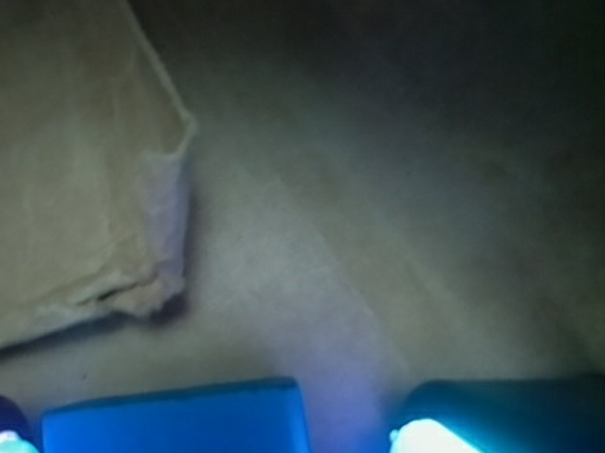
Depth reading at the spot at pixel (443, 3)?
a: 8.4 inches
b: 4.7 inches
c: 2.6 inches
c
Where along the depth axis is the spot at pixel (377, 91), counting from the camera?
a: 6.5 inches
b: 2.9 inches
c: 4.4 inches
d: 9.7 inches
b
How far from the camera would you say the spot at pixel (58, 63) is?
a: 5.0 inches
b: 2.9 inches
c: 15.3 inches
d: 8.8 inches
b
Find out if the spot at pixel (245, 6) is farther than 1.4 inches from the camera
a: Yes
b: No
a
